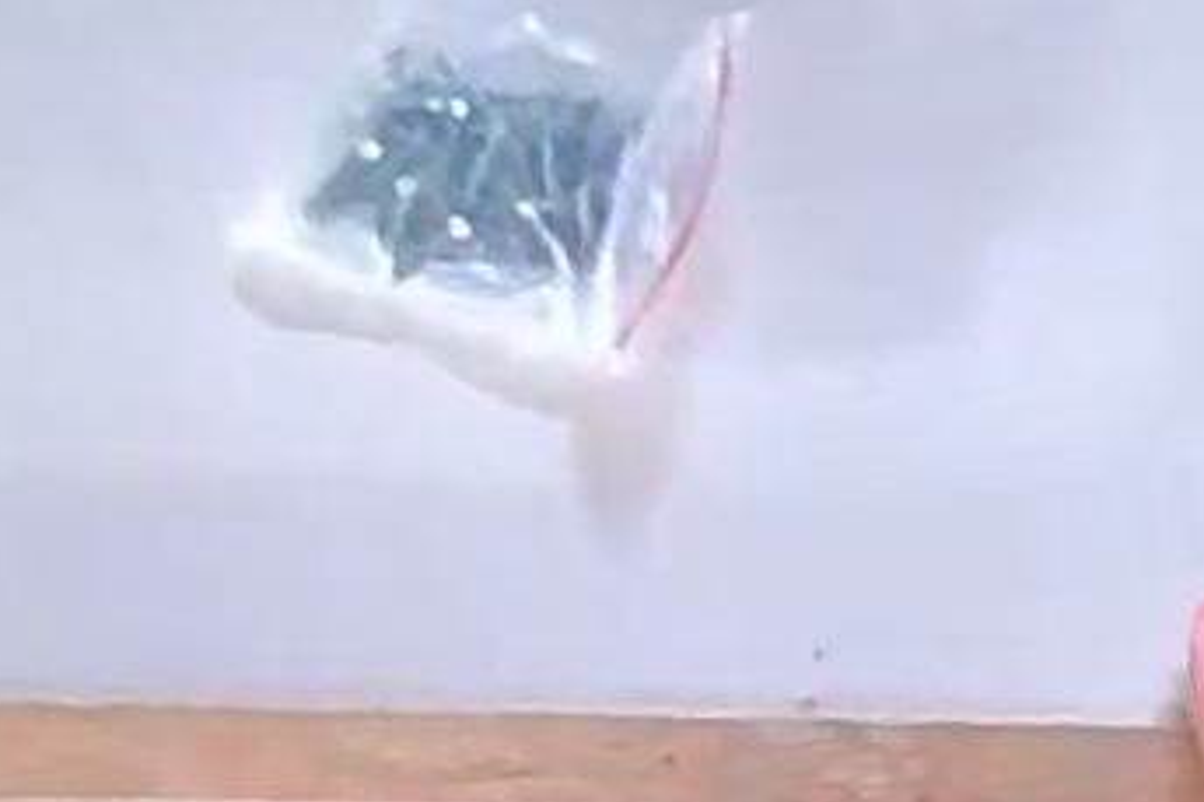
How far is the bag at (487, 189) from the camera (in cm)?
36.2
